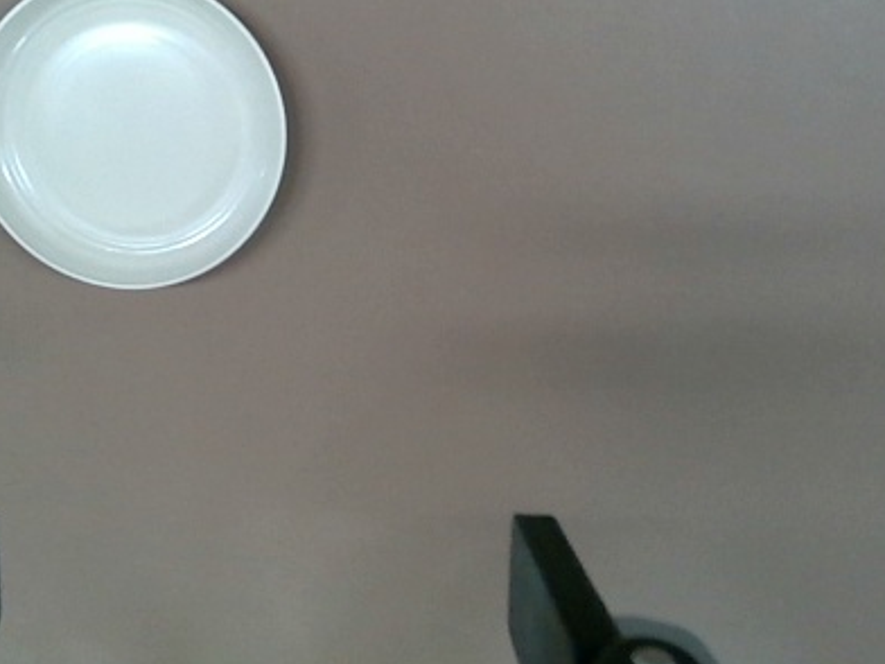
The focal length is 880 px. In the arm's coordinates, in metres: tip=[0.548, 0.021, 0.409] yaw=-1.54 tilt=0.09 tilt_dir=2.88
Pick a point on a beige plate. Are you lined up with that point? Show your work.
Beige plate: at (127, 127)
Spot straight below the gripper: (313, 178)
Error right in the picture: about -0.118 m
Error up in the picture: about 0.035 m
Picture right, in the arm's axes = (cos(yaw), sin(yaw)) = (cos(-1.54), sin(-1.54)) = (0.031, -1.000)
Picture up, in the arm's axes = (-sin(yaw), cos(yaw)) = (1.000, 0.031)
Move = error right * picture right + error up * picture up = -0.118 * (0.031, -1.000) + 0.035 * (1.000, 0.031) = (0.031, 0.119) m
Goal = tip + move = (0.548, 0.021) + (0.031, 0.119) = (0.579, 0.140) m
Distance to move = sqrt(0.031^2 + 0.119^2) = 0.123 m
Lined up (within 0.02 m)? 0.123 >= 0.02, so no
